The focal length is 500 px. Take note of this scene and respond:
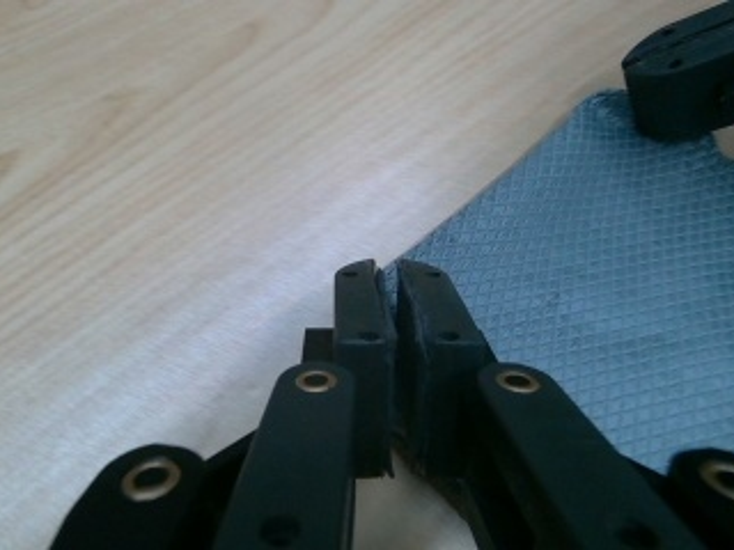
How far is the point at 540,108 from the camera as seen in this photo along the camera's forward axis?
155 mm

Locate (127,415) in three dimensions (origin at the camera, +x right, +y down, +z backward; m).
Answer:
(-0.051, 0.030, -0.102)

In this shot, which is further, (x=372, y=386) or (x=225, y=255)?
(x=225, y=255)

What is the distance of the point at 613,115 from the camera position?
5.40 inches

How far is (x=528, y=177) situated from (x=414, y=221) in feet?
0.099

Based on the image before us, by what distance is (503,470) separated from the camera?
0.062 meters

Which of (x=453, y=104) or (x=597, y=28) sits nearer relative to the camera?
(x=453, y=104)

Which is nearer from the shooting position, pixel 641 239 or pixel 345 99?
pixel 641 239

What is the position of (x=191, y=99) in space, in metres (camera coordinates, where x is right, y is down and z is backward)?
(-0.052, -0.052, -0.144)

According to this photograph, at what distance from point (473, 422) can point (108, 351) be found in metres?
0.081

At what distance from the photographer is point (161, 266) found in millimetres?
118

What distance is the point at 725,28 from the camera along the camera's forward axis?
12.4 cm

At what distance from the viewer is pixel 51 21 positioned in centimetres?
15.3

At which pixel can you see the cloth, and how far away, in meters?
(631, 299), 0.109 meters

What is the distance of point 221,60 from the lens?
152 mm

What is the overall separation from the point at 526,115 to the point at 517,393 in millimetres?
111

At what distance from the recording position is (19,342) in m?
0.107

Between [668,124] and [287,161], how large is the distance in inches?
3.89
